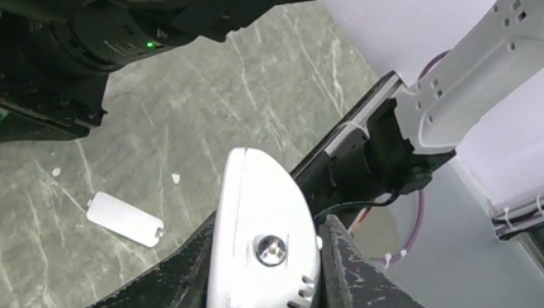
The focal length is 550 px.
| which farther the point at (198, 243) vs the point at (252, 25) | the point at (252, 25) |
| the point at (217, 119) observed depth | 56.8 cm |
| Distance (the point at (217, 119), the point at (467, 69)) | 25.4 cm |
| z offset the point at (282, 160) from the point at (14, 104) | 27.3 cm |
| depth of the point at (188, 76) | 56.9 cm |
| camera range to the point at (467, 69) | 43.4 cm |
